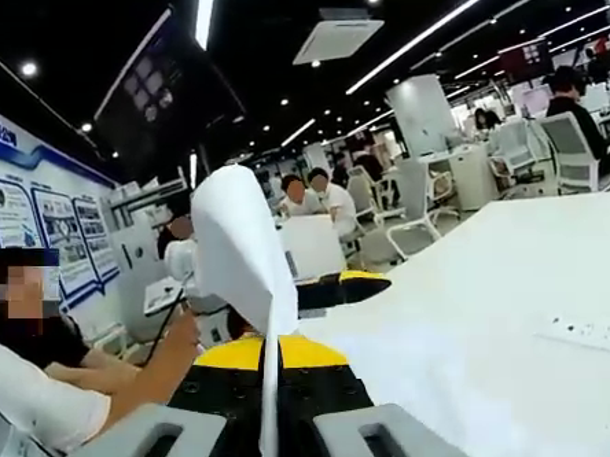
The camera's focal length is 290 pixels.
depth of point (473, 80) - 4961 mm
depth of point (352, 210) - 2790 mm
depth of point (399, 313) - 523 mm
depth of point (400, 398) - 311 mm
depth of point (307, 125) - 5024 mm
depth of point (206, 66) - 596 mm
